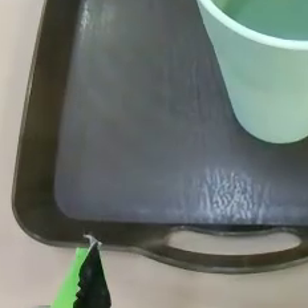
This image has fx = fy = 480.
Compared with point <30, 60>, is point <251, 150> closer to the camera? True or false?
True.
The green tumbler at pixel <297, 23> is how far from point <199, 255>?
Around 15.5 cm, point to point.
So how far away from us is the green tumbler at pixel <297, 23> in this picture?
27.5 cm or so.
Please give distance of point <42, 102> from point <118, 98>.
That's roughly 5.4 cm.
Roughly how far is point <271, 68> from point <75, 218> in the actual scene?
I get 19.0 cm.
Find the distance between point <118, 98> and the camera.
Estimated at 33.7 cm.
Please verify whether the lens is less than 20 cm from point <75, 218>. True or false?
False.
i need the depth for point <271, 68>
17.8 cm.
